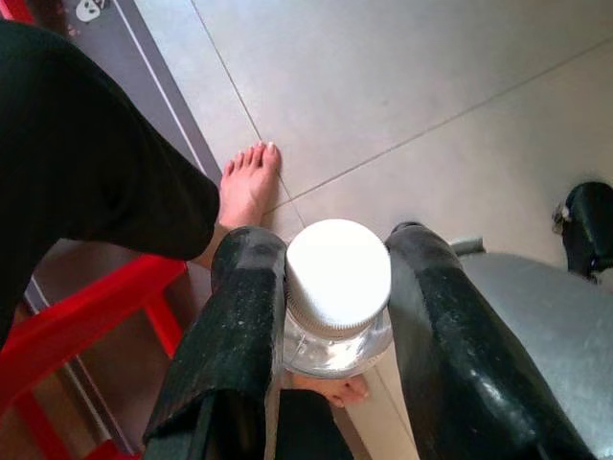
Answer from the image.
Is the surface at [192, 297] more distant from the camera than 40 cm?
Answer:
yep
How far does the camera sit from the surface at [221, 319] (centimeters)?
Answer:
6.2 cm
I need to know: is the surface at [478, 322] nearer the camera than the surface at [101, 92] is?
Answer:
yep
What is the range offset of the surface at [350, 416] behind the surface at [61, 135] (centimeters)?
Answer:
50.3 cm
